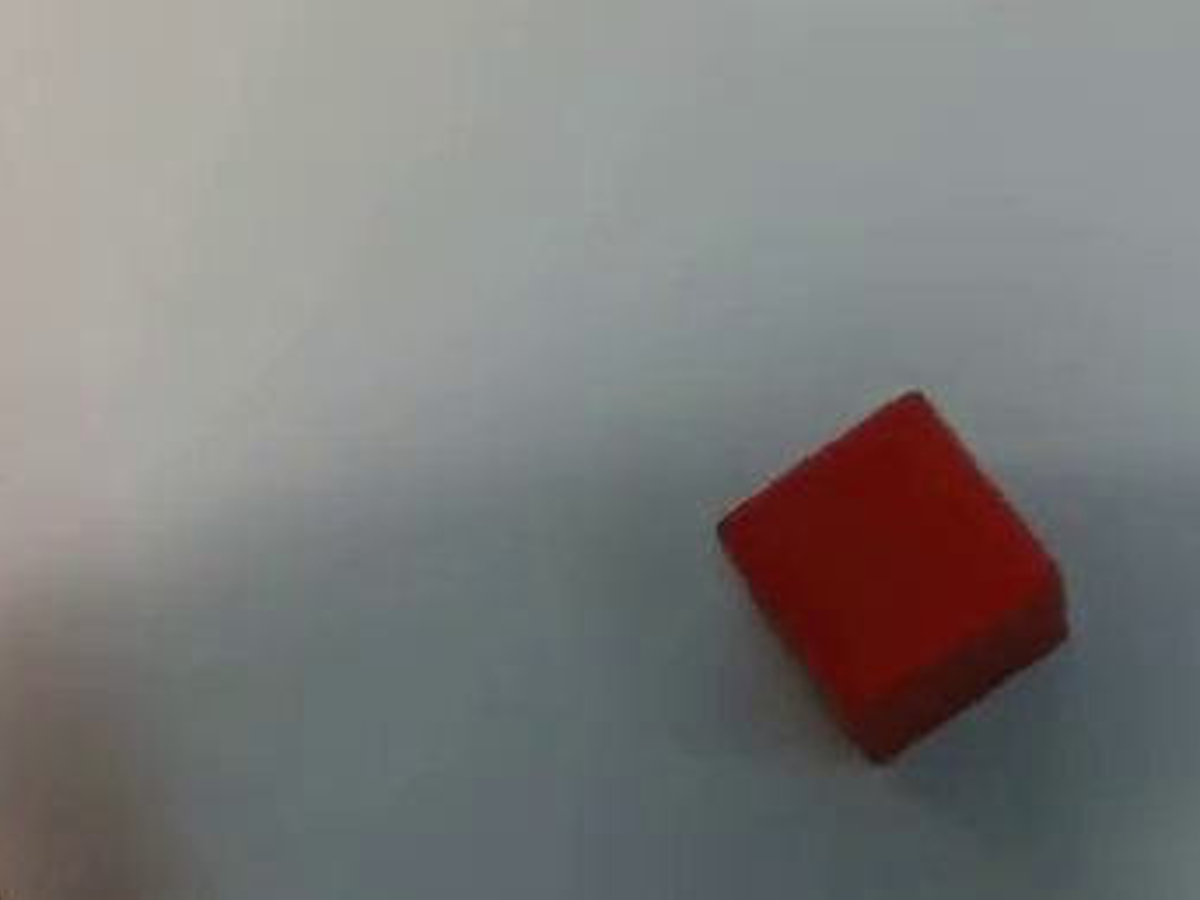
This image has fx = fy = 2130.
Can you tell whether the red cube at 883,555 is broader than 2 centimetres?
yep
